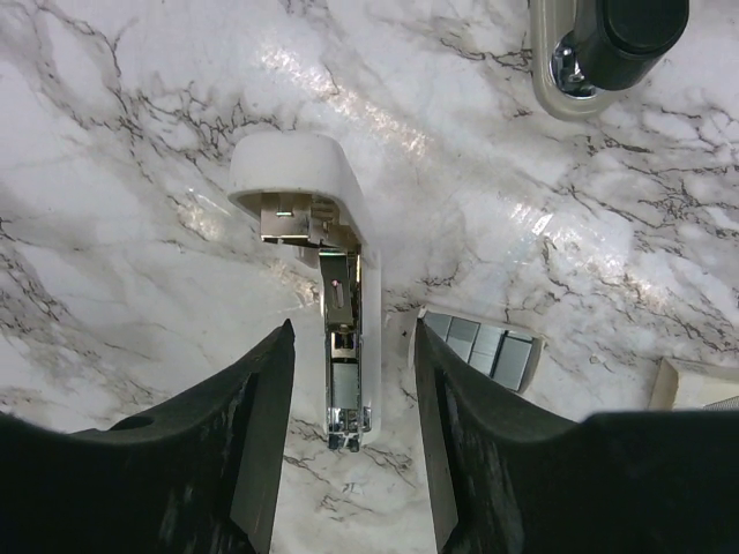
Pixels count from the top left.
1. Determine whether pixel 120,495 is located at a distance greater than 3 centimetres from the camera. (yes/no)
Yes
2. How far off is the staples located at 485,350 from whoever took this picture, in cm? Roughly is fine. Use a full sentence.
Measured from the camera, the staples located at 485,350 is 21 centimetres away.
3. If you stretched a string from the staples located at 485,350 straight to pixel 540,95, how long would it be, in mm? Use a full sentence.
The staples located at 485,350 and pixel 540,95 sit about 117 millimetres from each other.
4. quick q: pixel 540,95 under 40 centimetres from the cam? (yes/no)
Yes
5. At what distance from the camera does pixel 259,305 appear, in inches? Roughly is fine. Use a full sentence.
Pixel 259,305 is at a depth of 9 inches.
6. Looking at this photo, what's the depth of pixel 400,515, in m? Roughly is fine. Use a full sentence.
Pixel 400,515 is at a depth of 0.24 metres.
